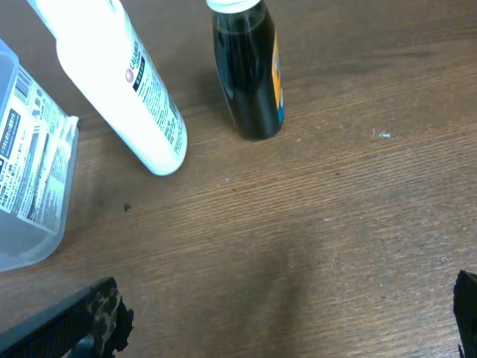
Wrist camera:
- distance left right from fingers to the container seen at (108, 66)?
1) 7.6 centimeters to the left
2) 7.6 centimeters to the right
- 1) 7.6 centimeters to the left
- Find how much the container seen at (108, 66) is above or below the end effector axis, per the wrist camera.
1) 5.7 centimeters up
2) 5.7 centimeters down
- 1) 5.7 centimeters up
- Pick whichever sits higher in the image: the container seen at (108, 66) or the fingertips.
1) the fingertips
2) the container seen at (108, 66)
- 2) the container seen at (108, 66)
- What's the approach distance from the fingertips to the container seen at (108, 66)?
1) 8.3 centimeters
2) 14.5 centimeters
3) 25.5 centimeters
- 1) 8.3 centimeters
